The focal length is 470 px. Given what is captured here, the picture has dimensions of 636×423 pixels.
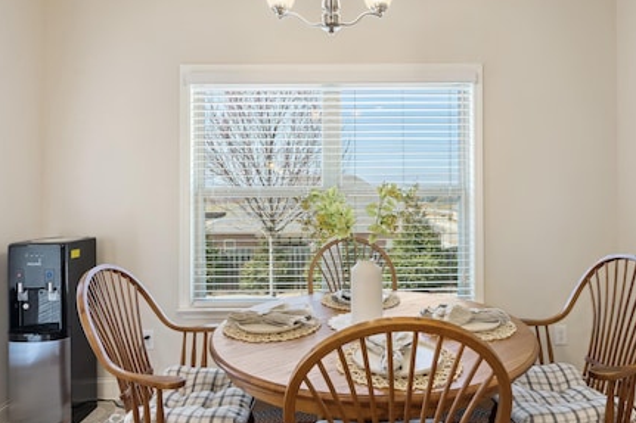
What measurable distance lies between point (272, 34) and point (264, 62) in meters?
0.18

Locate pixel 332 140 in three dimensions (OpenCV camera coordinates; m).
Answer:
(0.10, -0.45, 2.99)

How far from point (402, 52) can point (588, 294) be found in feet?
6.23

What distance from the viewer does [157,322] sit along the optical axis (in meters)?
3.03

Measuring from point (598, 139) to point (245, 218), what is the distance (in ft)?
7.50

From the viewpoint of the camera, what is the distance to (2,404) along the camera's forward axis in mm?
2727

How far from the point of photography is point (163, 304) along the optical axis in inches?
120

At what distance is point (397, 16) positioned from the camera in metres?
2.91

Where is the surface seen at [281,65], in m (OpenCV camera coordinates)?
(-0.22, -0.91, 2.95)

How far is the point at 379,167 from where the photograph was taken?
2.99 m

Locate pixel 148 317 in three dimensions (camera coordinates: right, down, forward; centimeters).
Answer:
(-105, 66, 304)

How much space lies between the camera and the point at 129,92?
303cm

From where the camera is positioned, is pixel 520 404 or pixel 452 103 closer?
pixel 520 404

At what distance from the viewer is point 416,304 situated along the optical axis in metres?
2.14

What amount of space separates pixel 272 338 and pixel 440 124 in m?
1.85

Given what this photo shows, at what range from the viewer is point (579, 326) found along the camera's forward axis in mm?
2931

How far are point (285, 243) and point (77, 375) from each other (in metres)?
1.38

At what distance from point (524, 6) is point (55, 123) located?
3.02 metres

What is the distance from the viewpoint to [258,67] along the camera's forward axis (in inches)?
116

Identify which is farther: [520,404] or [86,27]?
[86,27]
